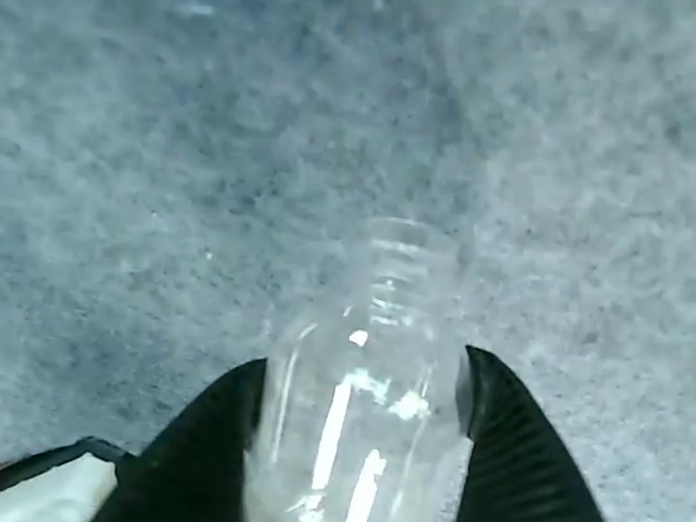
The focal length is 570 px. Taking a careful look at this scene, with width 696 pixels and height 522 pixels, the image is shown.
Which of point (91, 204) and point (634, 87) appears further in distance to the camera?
point (91, 204)

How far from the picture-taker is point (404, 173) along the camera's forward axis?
13.1 centimetres

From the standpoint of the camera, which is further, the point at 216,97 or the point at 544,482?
the point at 216,97

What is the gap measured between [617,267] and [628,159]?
0.089 ft

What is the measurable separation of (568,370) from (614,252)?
3.6cm

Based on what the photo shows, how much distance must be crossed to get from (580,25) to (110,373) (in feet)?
0.505

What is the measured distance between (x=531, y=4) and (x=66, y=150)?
110 mm

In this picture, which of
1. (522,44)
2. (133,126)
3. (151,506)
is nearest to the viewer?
(151,506)

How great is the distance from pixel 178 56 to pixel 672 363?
0.465ft

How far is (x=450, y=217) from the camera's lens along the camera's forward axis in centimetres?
13.4

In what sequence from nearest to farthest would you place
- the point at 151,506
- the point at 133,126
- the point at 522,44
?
the point at 151,506, the point at 522,44, the point at 133,126

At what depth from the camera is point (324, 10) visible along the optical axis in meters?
0.118

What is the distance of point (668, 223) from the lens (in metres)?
0.127

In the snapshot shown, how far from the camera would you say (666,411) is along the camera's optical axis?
151 millimetres

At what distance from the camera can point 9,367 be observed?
0.578ft

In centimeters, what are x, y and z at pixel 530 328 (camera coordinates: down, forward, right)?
(1.8, 14.6, 4.8)

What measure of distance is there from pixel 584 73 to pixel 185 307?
4.49 inches

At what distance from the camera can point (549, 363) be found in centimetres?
15.0

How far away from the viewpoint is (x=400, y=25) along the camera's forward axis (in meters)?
0.117

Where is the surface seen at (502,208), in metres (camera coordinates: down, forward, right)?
(-0.012, 0.132, 0.036)

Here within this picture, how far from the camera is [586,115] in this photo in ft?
0.392

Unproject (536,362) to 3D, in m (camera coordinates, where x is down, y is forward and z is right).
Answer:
(0.027, 0.150, 0.051)

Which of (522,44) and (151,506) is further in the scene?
(522,44)
